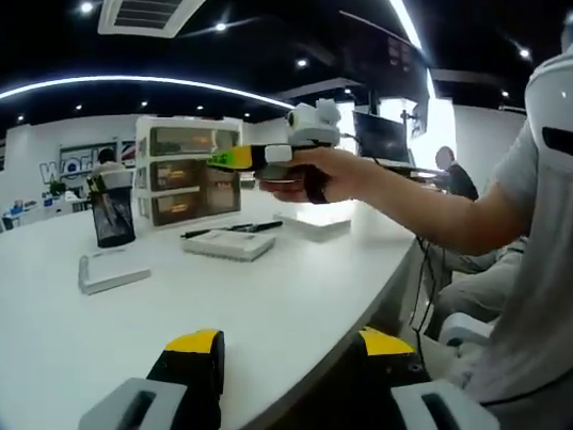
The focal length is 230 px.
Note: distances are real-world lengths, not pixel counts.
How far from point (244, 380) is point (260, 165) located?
0.240 m

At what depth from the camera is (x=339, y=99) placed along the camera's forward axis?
183.18 inches

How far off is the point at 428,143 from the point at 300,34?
301.6 cm

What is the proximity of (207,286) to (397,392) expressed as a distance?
0.188 meters

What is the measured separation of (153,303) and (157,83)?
193.46 inches

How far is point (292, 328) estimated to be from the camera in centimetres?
14.5

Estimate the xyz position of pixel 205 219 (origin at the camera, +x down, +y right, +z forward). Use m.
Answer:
(0.009, -0.183, 0.486)

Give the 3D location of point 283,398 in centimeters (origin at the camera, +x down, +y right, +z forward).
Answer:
(9.3, -0.2, 8.6)

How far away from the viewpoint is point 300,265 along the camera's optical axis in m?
0.255

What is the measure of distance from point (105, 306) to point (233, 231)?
0.797 feet

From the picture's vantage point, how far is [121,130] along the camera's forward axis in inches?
158.01

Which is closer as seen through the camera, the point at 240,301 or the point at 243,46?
the point at 240,301

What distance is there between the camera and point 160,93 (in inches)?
152.35

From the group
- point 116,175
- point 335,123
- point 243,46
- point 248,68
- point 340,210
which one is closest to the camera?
point 335,123

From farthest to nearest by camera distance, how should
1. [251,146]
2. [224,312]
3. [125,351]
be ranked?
1. [251,146]
2. [224,312]
3. [125,351]

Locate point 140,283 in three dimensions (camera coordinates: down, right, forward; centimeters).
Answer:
(7.0, -15.5, 19.3)

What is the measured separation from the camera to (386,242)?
32.7cm

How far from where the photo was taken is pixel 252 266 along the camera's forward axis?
250mm

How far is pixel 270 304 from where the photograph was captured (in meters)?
0.175

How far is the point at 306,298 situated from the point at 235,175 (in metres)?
0.421

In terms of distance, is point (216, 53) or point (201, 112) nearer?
point (216, 53)

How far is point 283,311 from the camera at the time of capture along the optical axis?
16.5cm

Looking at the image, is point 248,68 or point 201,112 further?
point 201,112
